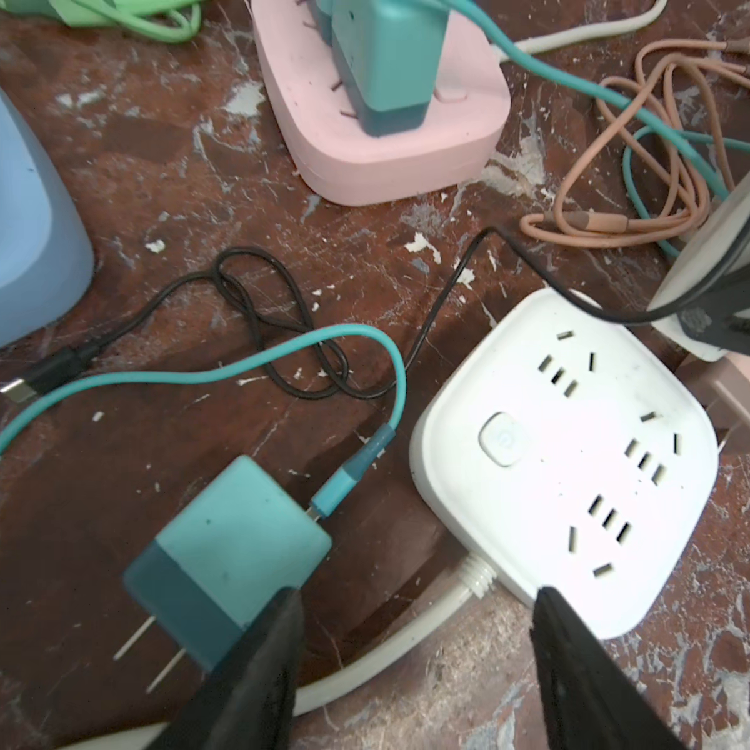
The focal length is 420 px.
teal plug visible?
yes
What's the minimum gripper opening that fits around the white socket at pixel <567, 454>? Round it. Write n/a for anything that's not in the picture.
10 cm
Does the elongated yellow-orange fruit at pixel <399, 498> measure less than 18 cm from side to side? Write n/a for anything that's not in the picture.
n/a
